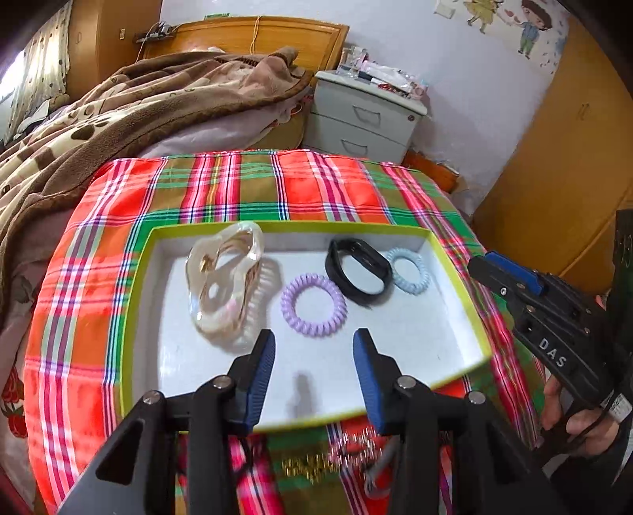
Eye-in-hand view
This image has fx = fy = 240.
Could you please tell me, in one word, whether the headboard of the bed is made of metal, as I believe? Wooden
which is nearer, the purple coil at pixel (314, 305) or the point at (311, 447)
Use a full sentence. In the depth comparison of the purple coil at pixel (314, 305) and the point at (311, 447), the closer one is the point at (311, 447).
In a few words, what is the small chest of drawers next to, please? Next to the bed
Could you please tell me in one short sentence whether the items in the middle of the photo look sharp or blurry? The items in the middle look fairly sharp.
